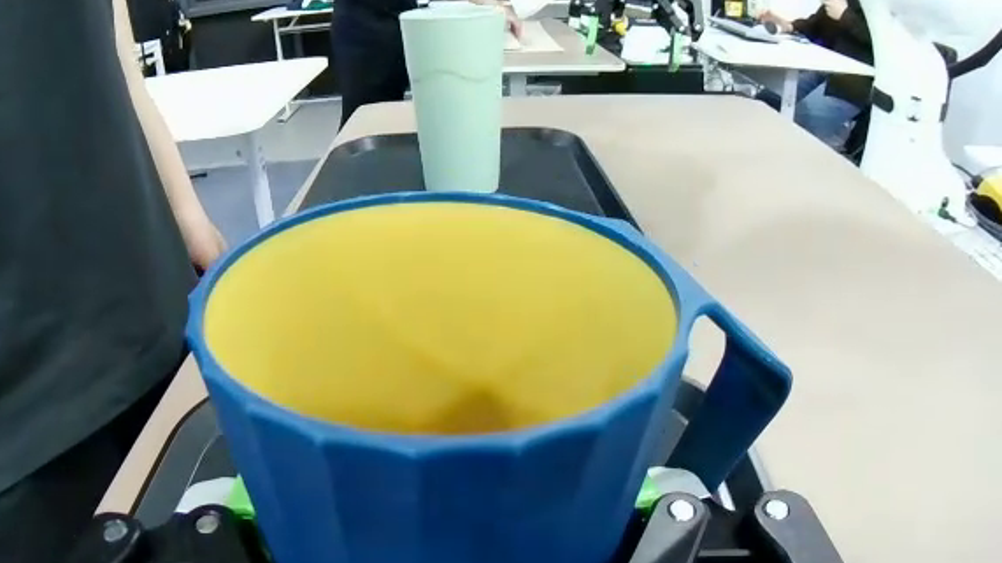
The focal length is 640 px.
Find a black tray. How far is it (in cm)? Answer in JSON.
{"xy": [551, 167], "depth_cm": 59.5}
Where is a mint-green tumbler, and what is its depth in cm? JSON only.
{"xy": [450, 37], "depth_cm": 47.4}
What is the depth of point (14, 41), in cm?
26.6
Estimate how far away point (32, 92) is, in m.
0.282
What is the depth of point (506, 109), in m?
0.808
